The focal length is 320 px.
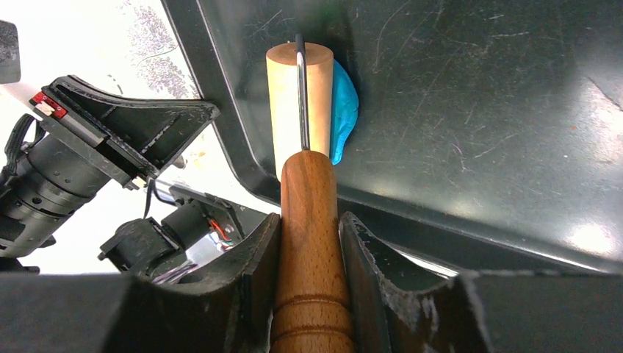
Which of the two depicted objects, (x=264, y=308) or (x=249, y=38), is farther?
(x=249, y=38)

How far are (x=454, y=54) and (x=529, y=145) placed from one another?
6.1cm

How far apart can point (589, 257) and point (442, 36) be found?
5.74 inches

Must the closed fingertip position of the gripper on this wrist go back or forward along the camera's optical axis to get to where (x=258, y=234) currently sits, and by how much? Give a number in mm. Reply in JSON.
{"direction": "back", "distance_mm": 37}

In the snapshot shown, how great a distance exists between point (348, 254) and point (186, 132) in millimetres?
230

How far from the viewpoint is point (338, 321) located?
100 millimetres

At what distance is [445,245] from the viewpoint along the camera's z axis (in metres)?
0.230

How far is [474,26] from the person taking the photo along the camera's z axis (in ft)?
0.490

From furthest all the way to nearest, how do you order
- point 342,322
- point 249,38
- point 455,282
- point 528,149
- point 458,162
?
1. point 249,38
2. point 458,162
3. point 528,149
4. point 342,322
5. point 455,282

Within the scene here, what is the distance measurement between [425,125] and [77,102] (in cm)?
25.6

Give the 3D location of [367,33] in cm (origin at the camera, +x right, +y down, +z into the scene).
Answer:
(3.1, -8.5, 18.4)

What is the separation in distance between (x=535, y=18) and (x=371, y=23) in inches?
3.12

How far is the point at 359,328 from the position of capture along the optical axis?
10.0 centimetres

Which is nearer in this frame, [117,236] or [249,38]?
[249,38]

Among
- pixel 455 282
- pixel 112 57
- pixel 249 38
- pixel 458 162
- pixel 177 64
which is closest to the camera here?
pixel 455 282

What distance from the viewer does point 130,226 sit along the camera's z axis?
17.93 inches

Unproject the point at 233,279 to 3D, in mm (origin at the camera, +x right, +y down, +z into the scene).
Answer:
(-18, 23, 72)

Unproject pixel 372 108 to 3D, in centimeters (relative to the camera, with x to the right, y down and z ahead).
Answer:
(3.9, -4.7, 21.0)

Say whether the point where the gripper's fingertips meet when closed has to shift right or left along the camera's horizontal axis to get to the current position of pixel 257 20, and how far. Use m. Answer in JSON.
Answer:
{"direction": "left", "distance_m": 0.041}

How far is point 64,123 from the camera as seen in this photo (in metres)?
0.235

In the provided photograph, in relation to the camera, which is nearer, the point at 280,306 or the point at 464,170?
the point at 280,306

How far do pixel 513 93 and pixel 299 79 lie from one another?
106 millimetres

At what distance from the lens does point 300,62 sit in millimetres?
161

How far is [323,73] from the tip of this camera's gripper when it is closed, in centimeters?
8.5

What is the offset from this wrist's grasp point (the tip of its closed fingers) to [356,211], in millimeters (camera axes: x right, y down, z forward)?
(36, 8, 120)

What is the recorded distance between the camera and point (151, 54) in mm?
353

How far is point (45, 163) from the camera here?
0.802ft
